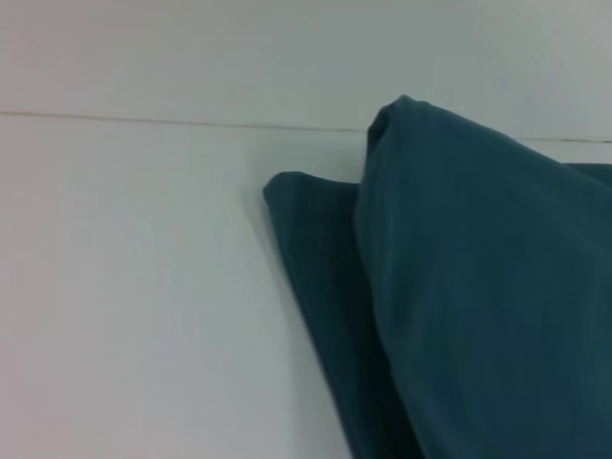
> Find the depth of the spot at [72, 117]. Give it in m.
0.338 meters
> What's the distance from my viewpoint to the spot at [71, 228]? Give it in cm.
28.7 centimeters
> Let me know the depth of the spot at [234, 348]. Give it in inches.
10.4 inches
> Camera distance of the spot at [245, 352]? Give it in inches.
10.4 inches
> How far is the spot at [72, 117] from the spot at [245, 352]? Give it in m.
0.147 meters
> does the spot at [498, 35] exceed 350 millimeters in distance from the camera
yep
